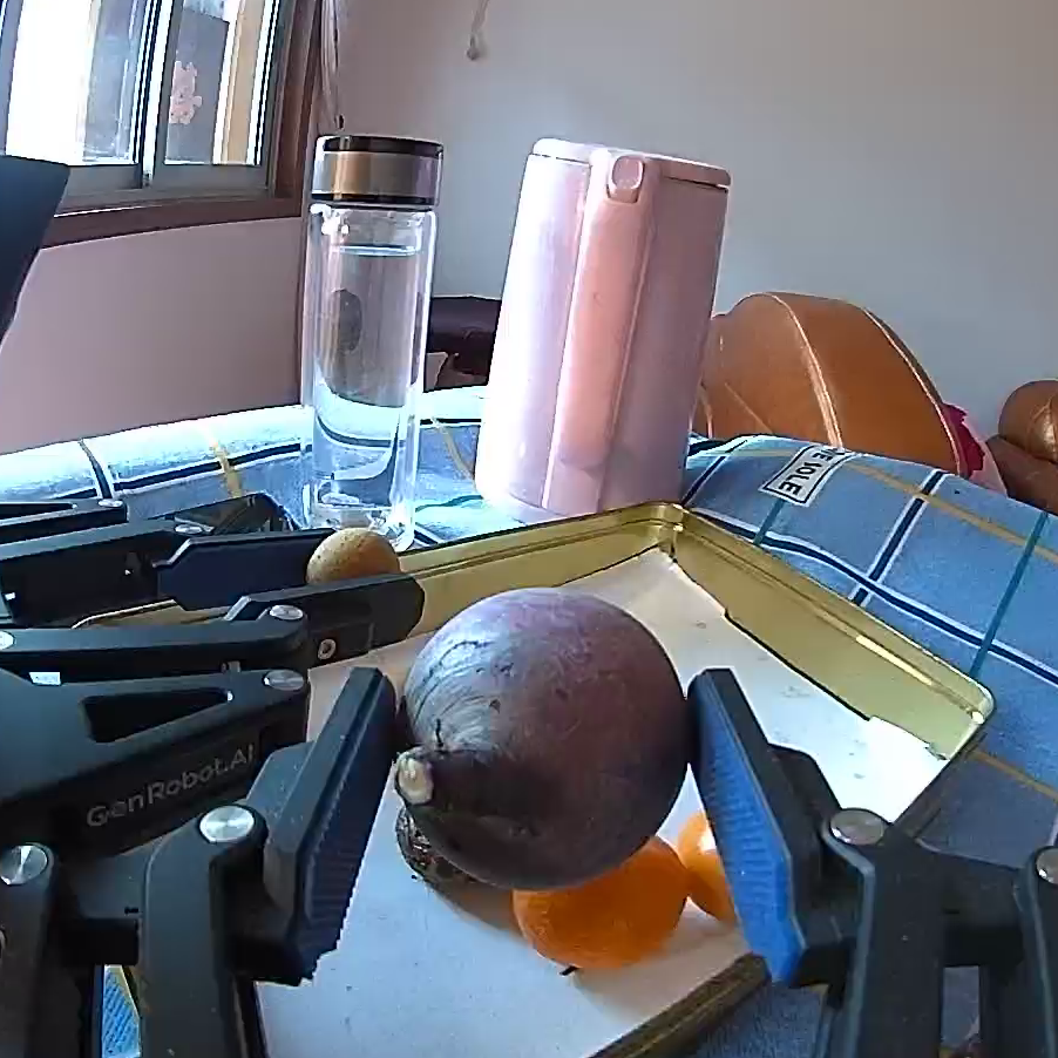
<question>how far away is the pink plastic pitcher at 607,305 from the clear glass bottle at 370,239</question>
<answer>About 4.5 inches.</answer>
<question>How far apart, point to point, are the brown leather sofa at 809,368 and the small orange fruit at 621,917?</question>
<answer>About 49.6 inches.</answer>
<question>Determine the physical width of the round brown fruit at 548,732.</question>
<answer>About 1.7 inches.</answer>
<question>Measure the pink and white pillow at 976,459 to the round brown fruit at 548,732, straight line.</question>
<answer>About 78.9 inches.</answer>
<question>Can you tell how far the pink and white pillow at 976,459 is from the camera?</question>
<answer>About 66.9 inches.</answer>
